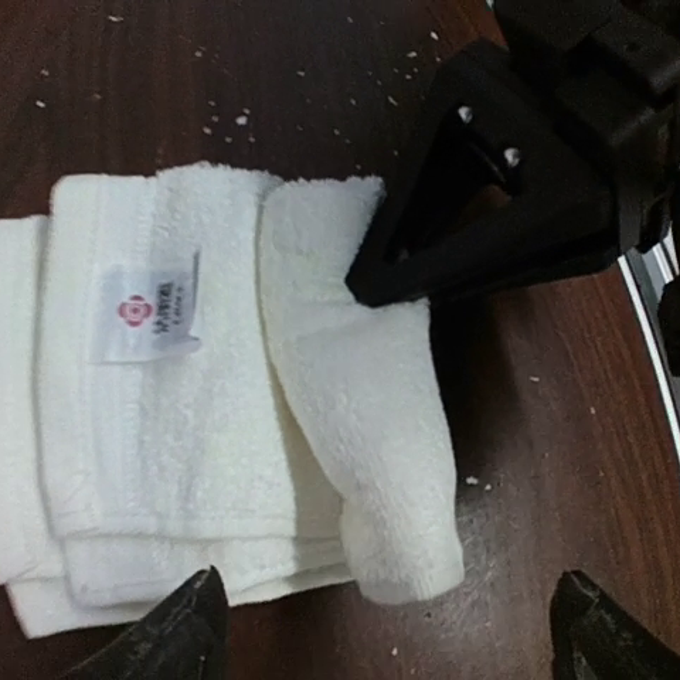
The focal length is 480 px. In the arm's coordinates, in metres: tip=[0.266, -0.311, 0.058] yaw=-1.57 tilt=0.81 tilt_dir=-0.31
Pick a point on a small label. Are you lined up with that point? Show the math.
Small label: pixel (148, 305)
Going straight down, the gripper lands at: (360, 585)
Offset right in the picture ≈ -0.064 m
Offset up in the picture ≈ 0.073 m
Picture right, in the arm's axes = (cos(yaw), sin(yaw)) = (cos(-1.57), sin(-1.57)) = (0.001, -1.000)
Picture up, in the arm's axes = (-sin(yaw), cos(yaw)) = (1.000, 0.001)
Move = offset right × picture right + offset up × picture up = -0.064 × (0.001, -1.000) + 0.073 × (1.000, 0.001) = (0.073, 0.064) m
Goal = tip + move = (0.266, -0.311) + (0.073, 0.064) = (0.339, -0.247) m
Length of the move = √(0.073² + 0.064²) = 0.097 m
Lined up (within 0.02 m)? 0.097 ≥ 0.02, so no
